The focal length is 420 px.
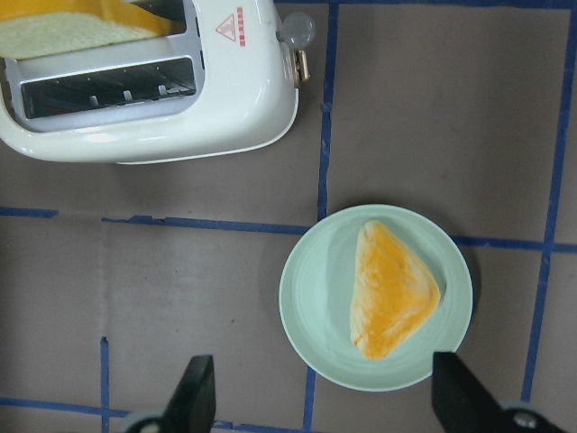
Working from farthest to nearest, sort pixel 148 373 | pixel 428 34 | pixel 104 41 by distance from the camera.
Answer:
pixel 148 373 > pixel 428 34 > pixel 104 41

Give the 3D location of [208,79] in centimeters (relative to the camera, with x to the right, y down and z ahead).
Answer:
(-5.5, -9.4, 28.4)

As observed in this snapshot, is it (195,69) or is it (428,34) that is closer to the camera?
(195,69)

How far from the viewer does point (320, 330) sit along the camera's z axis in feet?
1.499

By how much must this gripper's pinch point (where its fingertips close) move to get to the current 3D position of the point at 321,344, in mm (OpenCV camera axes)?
(22, 80, 297)

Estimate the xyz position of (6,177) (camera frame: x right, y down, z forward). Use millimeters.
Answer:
(-326, -47, 480)

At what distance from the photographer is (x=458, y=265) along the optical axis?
429 millimetres

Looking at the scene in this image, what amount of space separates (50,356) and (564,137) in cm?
62.0

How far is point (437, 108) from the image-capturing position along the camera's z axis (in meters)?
0.427

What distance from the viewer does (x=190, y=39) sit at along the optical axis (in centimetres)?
28.4

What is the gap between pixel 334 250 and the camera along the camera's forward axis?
0.446 m

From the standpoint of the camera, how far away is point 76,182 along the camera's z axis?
0.471 m

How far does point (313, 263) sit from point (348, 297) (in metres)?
0.053

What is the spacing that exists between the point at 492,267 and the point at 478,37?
23.5cm

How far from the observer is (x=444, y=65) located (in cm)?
42.1

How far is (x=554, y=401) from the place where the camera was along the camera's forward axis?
1.489ft

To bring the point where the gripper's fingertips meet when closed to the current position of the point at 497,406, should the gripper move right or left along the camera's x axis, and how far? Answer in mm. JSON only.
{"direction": "right", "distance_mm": 44}

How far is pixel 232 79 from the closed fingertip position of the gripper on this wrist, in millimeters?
201

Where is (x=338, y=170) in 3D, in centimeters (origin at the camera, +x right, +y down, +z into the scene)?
(5.2, -5.0, 44.3)

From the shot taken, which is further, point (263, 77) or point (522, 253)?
point (522, 253)

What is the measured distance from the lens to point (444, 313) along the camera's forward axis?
0.442m

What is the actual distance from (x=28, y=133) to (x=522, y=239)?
45.9 cm

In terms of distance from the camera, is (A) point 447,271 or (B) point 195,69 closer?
(B) point 195,69

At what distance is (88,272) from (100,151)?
0.230 metres

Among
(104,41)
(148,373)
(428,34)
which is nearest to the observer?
(104,41)

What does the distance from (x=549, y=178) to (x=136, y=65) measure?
0.401 meters

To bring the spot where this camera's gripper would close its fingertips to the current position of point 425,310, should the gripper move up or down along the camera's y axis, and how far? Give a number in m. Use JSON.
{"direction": "down", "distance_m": 0.035}
